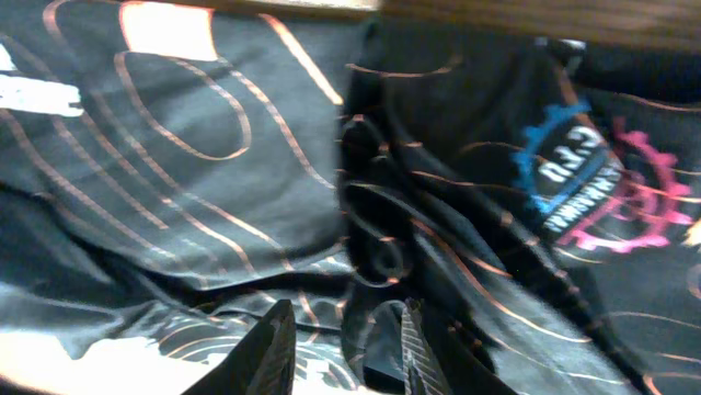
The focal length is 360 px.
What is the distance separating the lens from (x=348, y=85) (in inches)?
4.16

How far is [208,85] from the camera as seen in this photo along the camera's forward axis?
0.12 meters

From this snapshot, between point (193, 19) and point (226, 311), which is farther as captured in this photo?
point (226, 311)

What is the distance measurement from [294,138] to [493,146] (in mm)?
64

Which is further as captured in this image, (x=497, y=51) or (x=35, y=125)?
(x=35, y=125)

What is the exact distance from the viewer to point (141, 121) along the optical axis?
12.7 cm

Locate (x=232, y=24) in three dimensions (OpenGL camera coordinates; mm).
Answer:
(-33, 49, -102)

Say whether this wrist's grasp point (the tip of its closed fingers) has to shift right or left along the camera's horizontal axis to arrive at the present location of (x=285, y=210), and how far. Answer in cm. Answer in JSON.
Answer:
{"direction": "left", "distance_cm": 2.4}

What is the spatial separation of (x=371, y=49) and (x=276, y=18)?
2.8 centimetres

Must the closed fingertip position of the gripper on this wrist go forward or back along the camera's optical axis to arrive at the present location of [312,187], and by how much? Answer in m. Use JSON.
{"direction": "forward", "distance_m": 0.034}

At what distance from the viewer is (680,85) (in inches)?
3.60

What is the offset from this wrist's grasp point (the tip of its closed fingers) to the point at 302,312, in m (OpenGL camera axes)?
(-0.020, -0.017, -0.063)

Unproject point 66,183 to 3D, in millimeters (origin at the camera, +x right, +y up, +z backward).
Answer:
(-119, 5, -149)

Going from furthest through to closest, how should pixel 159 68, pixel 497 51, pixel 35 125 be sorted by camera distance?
pixel 35 125
pixel 159 68
pixel 497 51

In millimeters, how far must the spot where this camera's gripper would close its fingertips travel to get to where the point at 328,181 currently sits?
51

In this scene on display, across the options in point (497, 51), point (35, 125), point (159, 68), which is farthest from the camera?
point (35, 125)

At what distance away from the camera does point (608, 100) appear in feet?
0.31

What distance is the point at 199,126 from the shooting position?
0.12 meters

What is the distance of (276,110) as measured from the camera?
4.54 inches

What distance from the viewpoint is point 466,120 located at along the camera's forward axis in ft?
0.35

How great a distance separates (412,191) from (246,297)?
0.09 metres

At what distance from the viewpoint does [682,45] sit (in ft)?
0.29

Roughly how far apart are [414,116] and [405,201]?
1.16 inches

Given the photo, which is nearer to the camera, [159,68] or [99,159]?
[159,68]

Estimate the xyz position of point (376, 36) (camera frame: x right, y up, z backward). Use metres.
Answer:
(0.008, 0.044, -0.098)

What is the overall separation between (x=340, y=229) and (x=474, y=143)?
0.06 m
